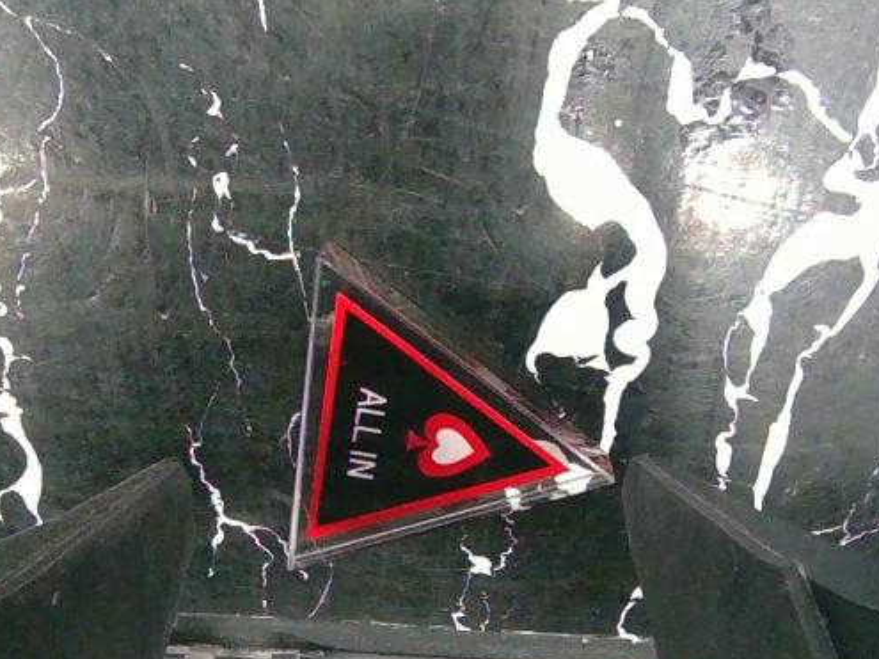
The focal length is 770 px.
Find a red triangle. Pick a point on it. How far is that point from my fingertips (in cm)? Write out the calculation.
Where the fingertips would meet: at (379, 465), depth ≈ 14.9 cm
Red triangle: at (526, 471), depth ≈ 15.2 cm
Ahead = object depth − fingertip depth = 15.2 − 14.9 = 0.3 cm
Right of the fingertips ≈ 2.9 cm
Down from the fingertips ≈ 0.2 cm
Straight-line distance = √(ahead² + right² + down²) = √(0.3² + 2.9² + 0.2²) = 2.9 cm
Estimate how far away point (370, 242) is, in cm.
13.9
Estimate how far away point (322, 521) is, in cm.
16.0
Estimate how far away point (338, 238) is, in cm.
13.9
